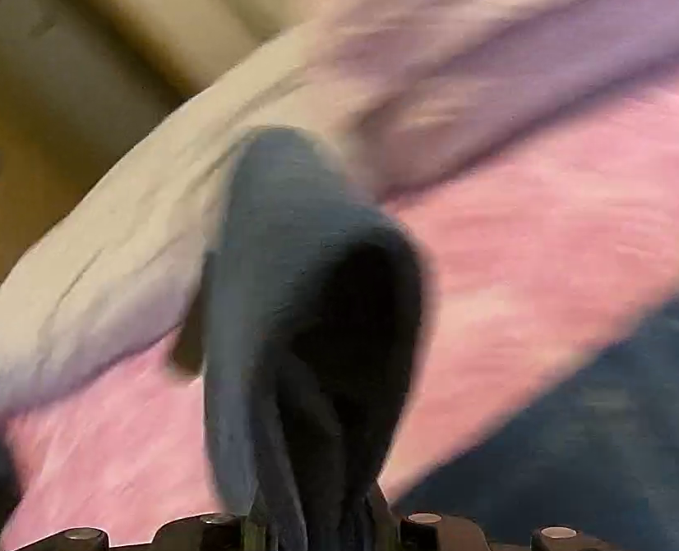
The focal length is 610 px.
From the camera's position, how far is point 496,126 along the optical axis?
554 mm

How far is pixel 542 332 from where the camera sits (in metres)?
0.410

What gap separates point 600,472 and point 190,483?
381 millimetres

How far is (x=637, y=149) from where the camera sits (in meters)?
0.467

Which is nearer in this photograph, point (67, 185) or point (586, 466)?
point (586, 466)

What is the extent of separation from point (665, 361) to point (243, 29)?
1.782 metres

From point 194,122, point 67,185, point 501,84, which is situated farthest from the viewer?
point 67,185

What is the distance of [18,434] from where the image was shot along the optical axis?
928 mm

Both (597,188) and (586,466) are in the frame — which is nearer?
(586,466)

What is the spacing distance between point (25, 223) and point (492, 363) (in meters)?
2.270

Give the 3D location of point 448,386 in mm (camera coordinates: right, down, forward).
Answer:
(79, 79, 430)

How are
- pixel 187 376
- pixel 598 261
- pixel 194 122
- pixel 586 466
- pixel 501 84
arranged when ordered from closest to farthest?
pixel 586 466
pixel 598 261
pixel 501 84
pixel 187 376
pixel 194 122

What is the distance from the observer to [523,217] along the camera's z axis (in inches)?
19.89

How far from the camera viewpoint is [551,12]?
481mm

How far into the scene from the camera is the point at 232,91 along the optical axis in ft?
3.053

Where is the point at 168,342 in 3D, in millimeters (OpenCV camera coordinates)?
(-220, 85, 768)

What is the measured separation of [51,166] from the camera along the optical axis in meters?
2.443

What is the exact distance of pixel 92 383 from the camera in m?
0.856

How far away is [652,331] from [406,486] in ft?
0.617

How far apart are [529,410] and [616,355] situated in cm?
6.6

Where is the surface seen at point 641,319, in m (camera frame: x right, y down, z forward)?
(0.192, 0.024, 0.355)

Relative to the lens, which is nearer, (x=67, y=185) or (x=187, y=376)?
(x=187, y=376)

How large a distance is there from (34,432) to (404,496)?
75.6cm
